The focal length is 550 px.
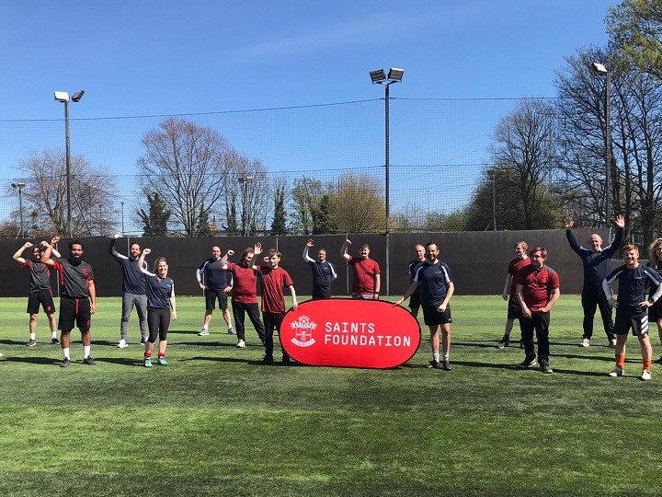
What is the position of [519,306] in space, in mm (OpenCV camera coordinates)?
(3182, 989, 9295)

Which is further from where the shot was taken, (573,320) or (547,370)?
(573,320)

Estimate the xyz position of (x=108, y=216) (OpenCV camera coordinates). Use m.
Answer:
(-11.02, -1.57, 26.92)

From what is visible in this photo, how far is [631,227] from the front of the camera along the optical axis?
34.1 m

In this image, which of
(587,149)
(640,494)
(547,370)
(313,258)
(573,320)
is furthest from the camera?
(587,149)

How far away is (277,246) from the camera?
2286 cm

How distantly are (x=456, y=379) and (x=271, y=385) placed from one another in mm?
2502

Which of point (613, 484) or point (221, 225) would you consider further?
point (221, 225)

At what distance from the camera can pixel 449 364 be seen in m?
8.12

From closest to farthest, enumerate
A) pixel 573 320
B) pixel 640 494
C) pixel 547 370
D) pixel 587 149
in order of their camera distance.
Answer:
1. pixel 640 494
2. pixel 547 370
3. pixel 573 320
4. pixel 587 149

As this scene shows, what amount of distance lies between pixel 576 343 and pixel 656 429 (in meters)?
5.26

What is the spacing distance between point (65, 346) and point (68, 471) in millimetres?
4742

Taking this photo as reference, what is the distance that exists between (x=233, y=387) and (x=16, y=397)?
105 inches

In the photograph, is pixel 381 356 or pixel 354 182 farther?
pixel 354 182

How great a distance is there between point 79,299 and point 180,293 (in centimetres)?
1469

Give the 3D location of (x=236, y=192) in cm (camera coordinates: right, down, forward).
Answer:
(-430, -254, 2486)

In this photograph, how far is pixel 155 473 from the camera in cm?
431

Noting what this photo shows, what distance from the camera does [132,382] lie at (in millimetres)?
7442

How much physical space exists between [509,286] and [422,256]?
267 cm

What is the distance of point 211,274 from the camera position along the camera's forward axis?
11943mm

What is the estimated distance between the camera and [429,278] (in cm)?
806

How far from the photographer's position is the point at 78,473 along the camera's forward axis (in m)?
4.33

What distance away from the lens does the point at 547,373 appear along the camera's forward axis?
782 centimetres
